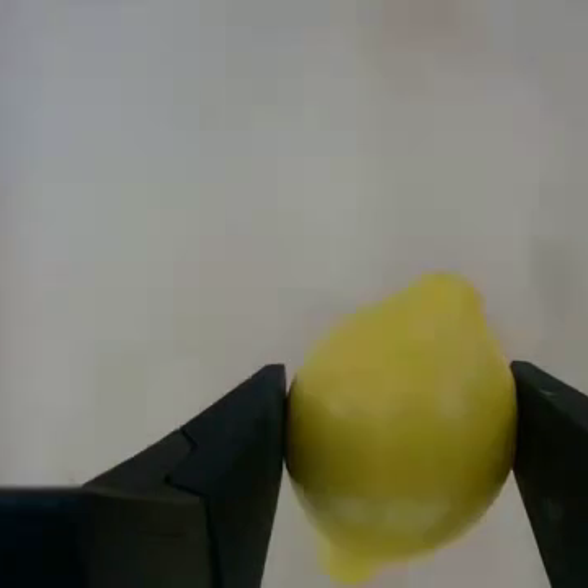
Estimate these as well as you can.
**Question:** Set the gripper width for the yellow lemon: how wide is it? In millimetres, please. Answer in a sentence.
**Answer:** The breadth of the yellow lemon is about 44 millimeters.

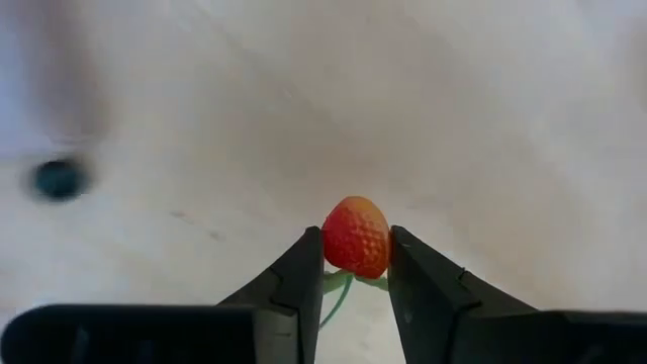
**Question:** Set the gripper width for the small red textured strawberry: how wide is it? In millimetres, please. Answer in a sentence.
**Answer:** The breadth of the small red textured strawberry is about 20 millimeters.

